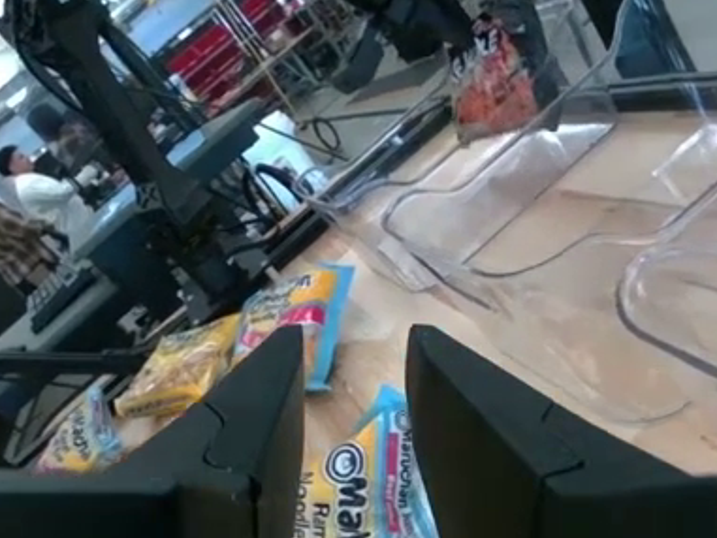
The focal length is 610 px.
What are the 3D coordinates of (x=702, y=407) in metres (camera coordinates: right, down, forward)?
(0.147, 0.059, 0.278)

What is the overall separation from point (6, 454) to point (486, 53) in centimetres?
74.7

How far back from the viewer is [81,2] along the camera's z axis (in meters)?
0.58

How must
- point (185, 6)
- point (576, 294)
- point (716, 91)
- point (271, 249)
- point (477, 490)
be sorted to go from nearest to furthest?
point (477, 490) → point (576, 294) → point (716, 91) → point (271, 249) → point (185, 6)

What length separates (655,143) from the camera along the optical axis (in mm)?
461

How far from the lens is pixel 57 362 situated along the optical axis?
716mm

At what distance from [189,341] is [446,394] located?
631 mm

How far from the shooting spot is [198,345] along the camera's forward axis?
0.66m

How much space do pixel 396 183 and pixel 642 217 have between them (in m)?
0.39

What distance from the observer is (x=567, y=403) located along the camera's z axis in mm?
323

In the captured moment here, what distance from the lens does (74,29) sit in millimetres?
586

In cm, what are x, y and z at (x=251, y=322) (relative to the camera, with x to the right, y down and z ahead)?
(-10.4, 5.1, 57.3)

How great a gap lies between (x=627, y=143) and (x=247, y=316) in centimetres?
36.2

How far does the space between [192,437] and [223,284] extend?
0.71 metres

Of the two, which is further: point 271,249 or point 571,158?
point 271,249

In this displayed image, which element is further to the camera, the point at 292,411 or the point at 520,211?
the point at 520,211

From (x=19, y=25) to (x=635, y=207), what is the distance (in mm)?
586

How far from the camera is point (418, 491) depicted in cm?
27.7

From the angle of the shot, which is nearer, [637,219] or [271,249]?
[637,219]

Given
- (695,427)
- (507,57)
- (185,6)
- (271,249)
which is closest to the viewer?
(695,427)

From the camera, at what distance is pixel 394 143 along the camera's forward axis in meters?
0.82

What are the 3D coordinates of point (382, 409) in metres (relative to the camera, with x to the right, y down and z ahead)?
(0.011, 0.072, 0.317)

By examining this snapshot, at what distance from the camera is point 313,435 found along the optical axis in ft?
1.39
